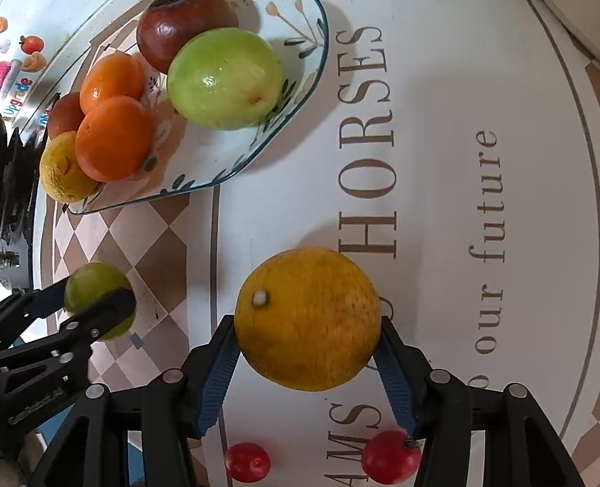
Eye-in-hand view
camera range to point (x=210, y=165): 6 in
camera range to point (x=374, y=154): 5 in
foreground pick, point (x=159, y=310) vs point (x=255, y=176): point (x=255, y=176)
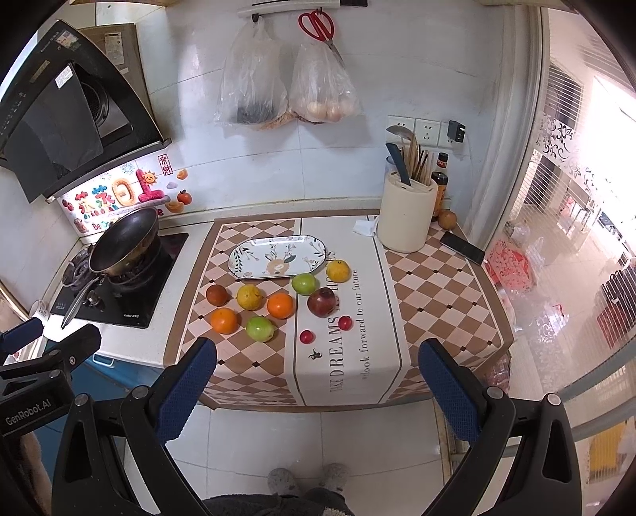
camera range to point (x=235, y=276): 25 in
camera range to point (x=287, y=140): 26 in
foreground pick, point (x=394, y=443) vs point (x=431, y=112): point (x=431, y=112)
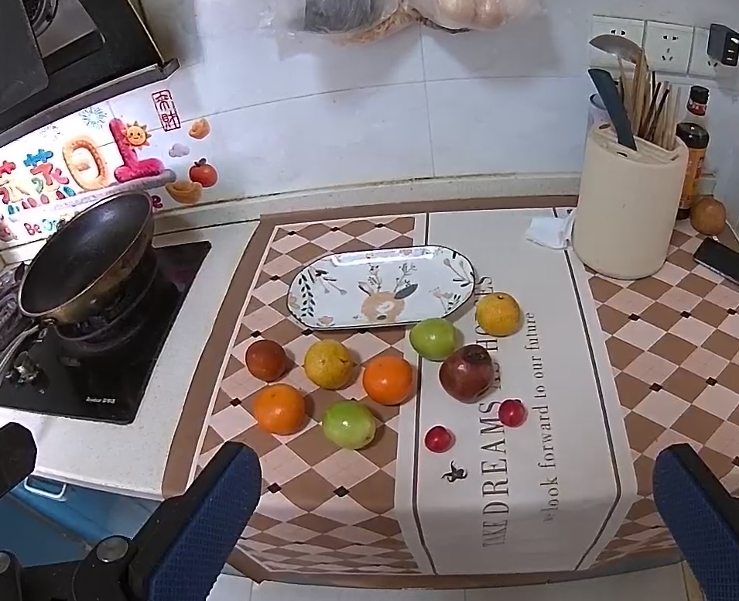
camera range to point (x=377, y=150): 32 in
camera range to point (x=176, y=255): 36 in
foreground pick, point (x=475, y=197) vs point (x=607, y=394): point (x=607, y=394)
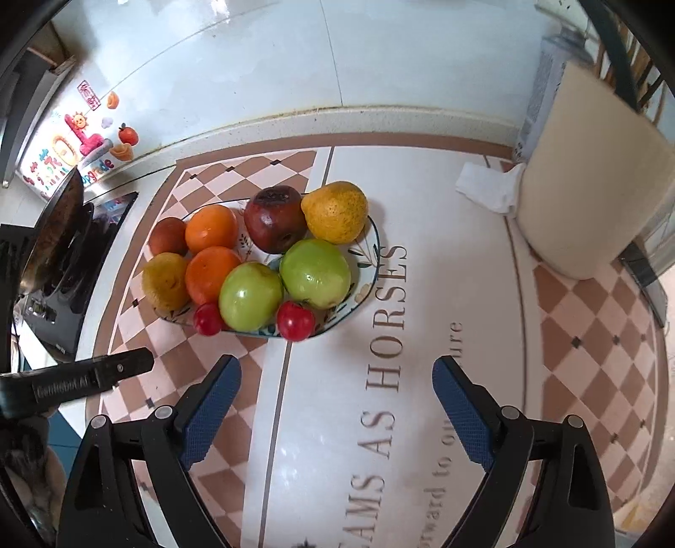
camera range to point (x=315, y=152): 14 in
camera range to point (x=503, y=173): 10 in
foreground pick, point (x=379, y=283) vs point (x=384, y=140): point (x=379, y=283)
